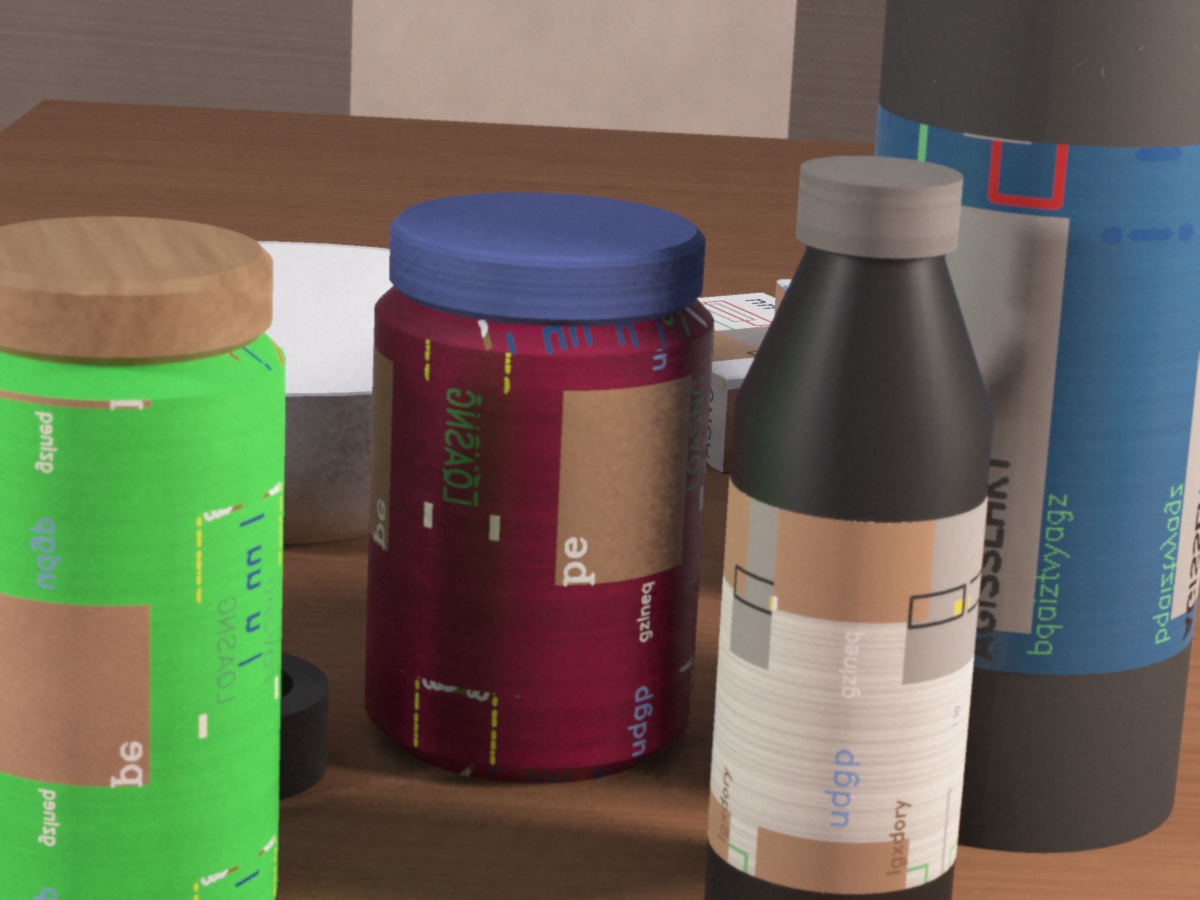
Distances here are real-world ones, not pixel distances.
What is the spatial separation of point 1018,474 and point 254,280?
0.546ft

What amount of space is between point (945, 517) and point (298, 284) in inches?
15.21

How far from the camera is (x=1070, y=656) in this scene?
0.602 metres

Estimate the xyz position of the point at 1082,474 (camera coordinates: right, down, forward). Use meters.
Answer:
(0.097, 0.005, 0.591)

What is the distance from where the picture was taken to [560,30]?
7.140 ft

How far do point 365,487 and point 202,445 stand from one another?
240 mm

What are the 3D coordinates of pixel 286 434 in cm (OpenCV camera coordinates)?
(-7.8, -0.4, 73.1)

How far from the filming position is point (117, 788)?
52.5 cm

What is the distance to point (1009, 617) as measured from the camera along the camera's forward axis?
0.600 metres

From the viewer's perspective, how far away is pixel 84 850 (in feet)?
1.734

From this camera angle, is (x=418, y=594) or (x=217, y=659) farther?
(x=418, y=594)

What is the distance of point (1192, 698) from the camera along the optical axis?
27.80 inches

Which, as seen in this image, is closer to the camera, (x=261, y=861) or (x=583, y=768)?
(x=261, y=861)

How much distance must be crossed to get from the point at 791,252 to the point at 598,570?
1.832 feet

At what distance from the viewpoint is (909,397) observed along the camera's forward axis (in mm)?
532

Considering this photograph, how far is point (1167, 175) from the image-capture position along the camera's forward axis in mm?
577

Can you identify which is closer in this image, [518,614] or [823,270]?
[823,270]
